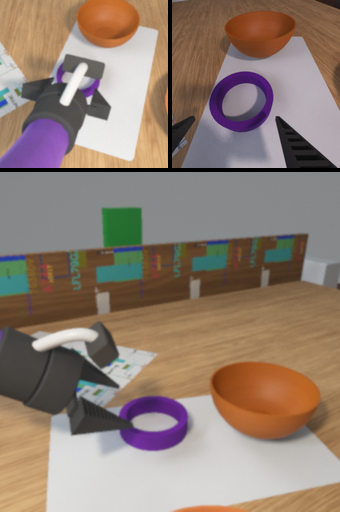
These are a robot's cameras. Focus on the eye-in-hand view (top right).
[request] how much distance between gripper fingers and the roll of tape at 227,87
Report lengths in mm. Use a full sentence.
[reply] The distance separating the roll of tape at 227,87 from the fingertips is 78 millimeters.
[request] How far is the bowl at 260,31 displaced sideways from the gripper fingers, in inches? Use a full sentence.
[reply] For the fingers to line up with the bowl at 260,31, the hand should shift 1.5 inches right.
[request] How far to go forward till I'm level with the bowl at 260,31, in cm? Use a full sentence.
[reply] The along-axis distance from the fingertips to the bowl at 260,31 works out to 21.6 centimeters.
